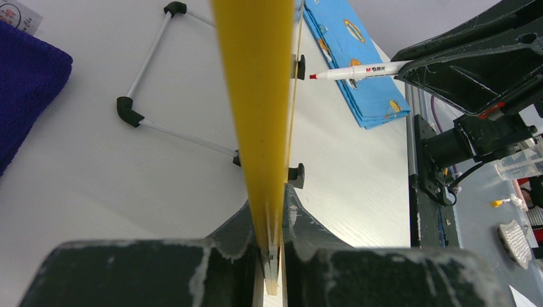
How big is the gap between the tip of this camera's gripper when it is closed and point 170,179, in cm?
10.2

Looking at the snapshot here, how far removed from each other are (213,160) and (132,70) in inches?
3.97

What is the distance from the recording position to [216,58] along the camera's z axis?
0.298 meters

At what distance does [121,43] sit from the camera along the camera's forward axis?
0.235 metres

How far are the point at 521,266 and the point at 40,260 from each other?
2.519 ft

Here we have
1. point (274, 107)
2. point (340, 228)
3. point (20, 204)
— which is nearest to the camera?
point (274, 107)

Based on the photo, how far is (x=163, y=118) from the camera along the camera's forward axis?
23.1cm

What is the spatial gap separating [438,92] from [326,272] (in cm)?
24.3

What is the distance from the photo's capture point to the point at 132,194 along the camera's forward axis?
192 mm

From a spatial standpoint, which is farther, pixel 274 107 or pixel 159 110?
pixel 159 110

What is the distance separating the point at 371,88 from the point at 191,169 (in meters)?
0.372

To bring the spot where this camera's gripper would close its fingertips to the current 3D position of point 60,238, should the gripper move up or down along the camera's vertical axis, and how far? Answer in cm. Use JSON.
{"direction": "down", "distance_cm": 3.0}

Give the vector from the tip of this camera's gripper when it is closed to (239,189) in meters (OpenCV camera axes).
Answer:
(-0.030, 0.013, 0.099)

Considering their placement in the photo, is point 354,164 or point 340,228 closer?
point 340,228

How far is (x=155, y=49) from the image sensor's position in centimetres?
25.4

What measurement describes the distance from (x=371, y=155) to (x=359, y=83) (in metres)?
0.134

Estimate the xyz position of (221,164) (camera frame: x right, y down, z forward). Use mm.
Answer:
(-49, 8, 247)

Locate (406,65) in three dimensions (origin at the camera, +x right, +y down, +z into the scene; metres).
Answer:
(0.100, -0.068, 0.211)

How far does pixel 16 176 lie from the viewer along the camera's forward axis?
6.23 inches

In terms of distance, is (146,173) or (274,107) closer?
(274,107)

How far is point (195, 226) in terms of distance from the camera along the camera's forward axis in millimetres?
210

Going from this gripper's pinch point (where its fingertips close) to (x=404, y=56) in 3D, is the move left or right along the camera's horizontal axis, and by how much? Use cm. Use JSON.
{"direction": "right", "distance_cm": 10.5}

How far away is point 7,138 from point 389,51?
74.9 cm

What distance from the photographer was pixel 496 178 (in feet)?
2.558

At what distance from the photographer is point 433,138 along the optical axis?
51.4 cm

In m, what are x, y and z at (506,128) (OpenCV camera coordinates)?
(0.354, -0.040, 0.420)

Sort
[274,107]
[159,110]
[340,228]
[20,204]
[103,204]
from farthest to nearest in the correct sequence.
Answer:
[340,228] > [159,110] > [103,204] > [20,204] > [274,107]
